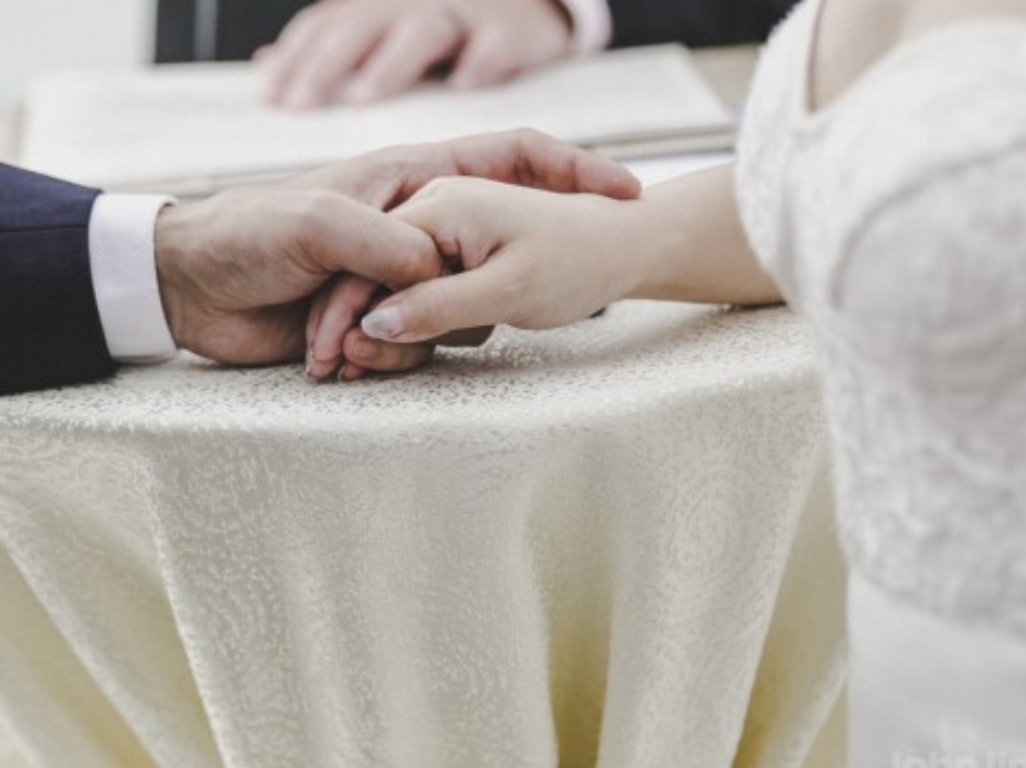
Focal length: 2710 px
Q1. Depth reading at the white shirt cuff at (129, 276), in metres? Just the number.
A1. 1.249

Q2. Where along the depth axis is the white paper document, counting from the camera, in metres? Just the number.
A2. 1.427

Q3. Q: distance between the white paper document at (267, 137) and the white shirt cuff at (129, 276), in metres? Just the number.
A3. 0.203

